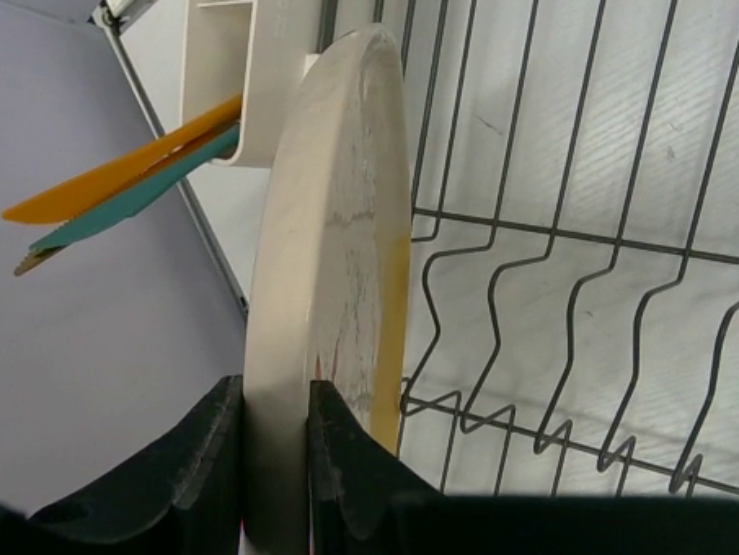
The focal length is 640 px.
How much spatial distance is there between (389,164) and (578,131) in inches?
5.49

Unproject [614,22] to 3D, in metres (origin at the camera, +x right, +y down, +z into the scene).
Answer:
(0.118, -0.123, 0.329)

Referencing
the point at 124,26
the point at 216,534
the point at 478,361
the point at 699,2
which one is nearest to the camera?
the point at 216,534

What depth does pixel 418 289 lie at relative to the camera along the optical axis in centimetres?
38.4

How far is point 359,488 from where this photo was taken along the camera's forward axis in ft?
0.268

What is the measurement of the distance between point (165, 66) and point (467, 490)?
13.65 inches

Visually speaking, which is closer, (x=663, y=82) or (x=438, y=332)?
(x=663, y=82)

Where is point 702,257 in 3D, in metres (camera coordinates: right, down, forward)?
(0.161, -0.009, 0.327)

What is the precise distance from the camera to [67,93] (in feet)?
1.362

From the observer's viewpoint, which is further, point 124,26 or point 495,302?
point 124,26

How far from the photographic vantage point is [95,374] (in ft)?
1.097

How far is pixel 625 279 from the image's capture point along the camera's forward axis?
0.342 meters

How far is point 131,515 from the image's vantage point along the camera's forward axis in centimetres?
6.8

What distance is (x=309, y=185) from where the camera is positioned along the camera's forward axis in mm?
125

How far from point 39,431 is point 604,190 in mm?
305

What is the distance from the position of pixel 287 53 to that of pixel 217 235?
0.677 ft

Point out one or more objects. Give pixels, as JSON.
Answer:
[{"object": "white caddy", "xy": [252, 17]}, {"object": "cream plate", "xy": [333, 229]}]

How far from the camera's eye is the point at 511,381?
369 millimetres
